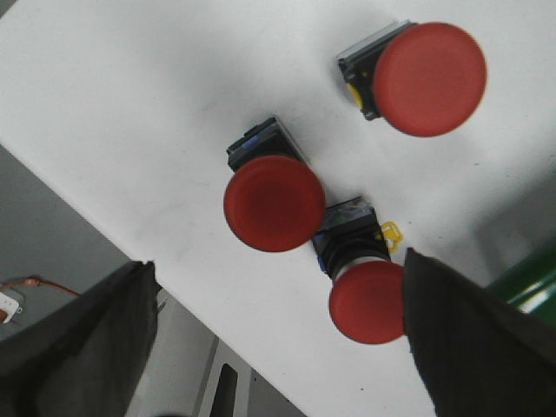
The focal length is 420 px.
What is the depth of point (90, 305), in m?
0.084
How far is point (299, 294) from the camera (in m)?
0.257
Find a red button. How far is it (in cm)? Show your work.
Pixel: (431, 69)
Endpoints: (373, 79), (486, 79)
Size in pixels = 486 - 373 = 113 px
Real size ≈ 3.8 cm
Depth = focal length · real size / size in pixels = 420 · 3.8 / 113 = 14.1 cm
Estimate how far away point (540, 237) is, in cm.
25.0
